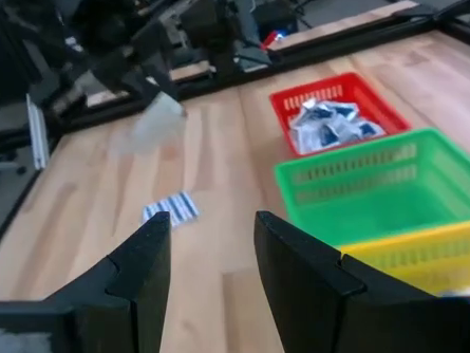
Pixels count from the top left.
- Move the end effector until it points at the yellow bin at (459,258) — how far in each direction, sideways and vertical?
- Right: 18.4 cm, down: 8.8 cm
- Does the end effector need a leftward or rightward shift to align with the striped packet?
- Left
